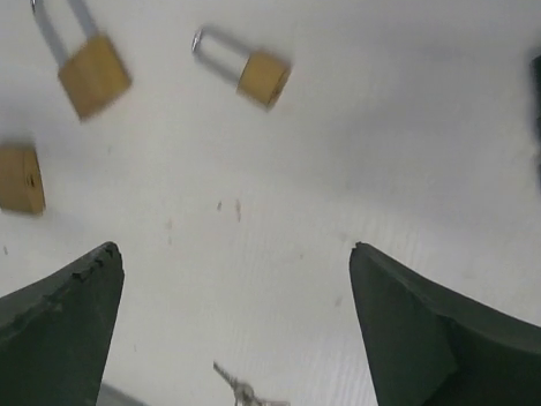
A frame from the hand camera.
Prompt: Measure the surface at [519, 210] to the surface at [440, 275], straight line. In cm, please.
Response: Approximately 6.2 cm.

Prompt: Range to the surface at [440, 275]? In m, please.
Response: Its depth is about 0.296 m.

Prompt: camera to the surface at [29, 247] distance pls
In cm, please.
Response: I'd estimate 44.9 cm.

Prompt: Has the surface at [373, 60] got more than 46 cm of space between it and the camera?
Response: Nope.

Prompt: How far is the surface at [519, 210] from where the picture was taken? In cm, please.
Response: Close to 26.8 cm.

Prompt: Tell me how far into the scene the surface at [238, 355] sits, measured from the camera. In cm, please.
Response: The surface at [238, 355] sits about 38.1 cm away.

